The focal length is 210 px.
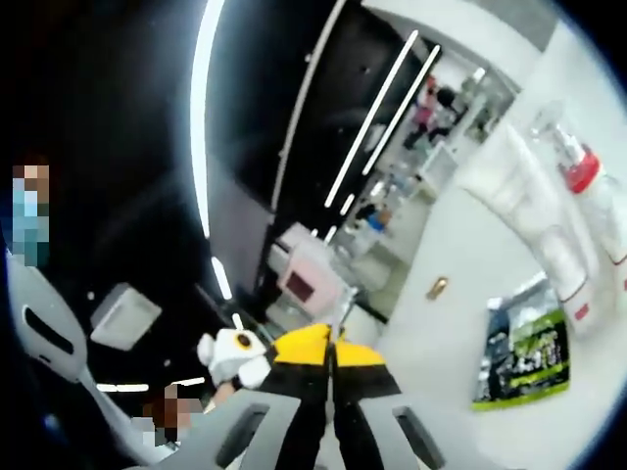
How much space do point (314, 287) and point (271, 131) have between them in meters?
2.520

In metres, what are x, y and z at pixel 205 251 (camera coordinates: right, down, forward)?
(-1.776, 0.094, 2.679)

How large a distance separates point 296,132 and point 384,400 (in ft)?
11.189

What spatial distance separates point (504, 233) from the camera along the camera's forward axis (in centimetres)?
28.6

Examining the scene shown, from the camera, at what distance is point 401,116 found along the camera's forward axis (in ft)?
13.586

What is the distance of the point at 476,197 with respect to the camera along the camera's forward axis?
502 mm

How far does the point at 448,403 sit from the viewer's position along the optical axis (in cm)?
16.7

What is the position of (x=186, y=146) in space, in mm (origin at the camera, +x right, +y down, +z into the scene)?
(-1375, -967, 1534)

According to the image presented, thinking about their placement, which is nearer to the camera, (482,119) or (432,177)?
(432,177)

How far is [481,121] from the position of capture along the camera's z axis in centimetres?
186.8

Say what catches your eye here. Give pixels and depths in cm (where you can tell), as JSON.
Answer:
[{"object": "red collar", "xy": [586, 181]}, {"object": "white tube", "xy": [529, 221]}, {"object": "table", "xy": [460, 333], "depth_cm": 25.3}, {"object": "green-and-black pouch", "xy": [515, 354]}, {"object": "gold sachet", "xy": [436, 286], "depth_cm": 43.9}]

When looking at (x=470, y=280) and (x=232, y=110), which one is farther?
(x=232, y=110)

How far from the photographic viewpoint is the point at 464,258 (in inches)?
15.44

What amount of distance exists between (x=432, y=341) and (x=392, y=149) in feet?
15.584

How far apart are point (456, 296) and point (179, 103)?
7.249 ft

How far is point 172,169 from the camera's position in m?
1.572

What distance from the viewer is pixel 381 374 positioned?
69mm

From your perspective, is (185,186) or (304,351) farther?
(185,186)
